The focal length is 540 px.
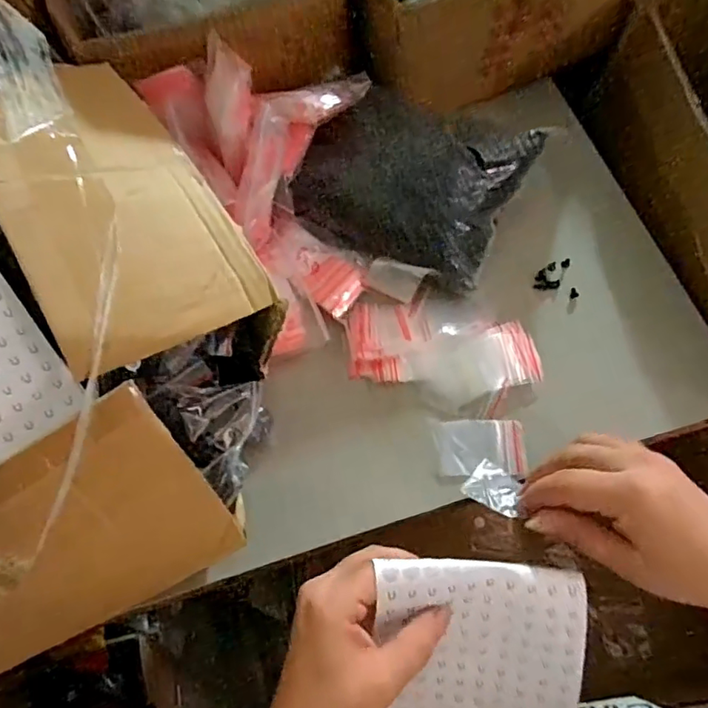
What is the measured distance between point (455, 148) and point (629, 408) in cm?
23.2

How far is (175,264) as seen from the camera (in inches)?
12.46

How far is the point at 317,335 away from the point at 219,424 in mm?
109

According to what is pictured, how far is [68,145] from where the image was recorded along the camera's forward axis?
0.318 meters

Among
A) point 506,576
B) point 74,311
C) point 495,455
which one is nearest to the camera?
point 74,311

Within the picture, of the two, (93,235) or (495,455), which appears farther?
(495,455)

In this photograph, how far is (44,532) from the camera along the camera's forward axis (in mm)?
291

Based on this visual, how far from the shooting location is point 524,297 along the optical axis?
44.4 centimetres

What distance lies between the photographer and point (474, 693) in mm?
335

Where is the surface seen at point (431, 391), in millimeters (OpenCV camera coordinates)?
(59, 29, 414)

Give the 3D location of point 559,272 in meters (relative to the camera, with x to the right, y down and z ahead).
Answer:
(0.169, -0.067, 0.446)

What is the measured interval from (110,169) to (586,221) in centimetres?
37.1

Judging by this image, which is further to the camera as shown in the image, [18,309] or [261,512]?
[261,512]

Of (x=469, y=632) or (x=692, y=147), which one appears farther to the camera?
(x=692, y=147)

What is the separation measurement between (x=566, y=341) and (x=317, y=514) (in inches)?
9.18

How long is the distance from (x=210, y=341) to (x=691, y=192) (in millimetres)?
399

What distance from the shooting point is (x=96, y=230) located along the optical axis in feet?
1.002

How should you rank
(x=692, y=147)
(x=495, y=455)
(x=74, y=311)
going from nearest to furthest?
(x=74, y=311) → (x=495, y=455) → (x=692, y=147)

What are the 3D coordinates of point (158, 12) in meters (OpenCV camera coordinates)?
(-0.157, -0.274, 0.435)

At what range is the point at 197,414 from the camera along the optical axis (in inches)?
14.27

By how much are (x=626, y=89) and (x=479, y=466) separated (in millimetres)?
395

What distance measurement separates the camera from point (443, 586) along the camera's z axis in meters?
0.315

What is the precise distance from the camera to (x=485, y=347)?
41.3cm
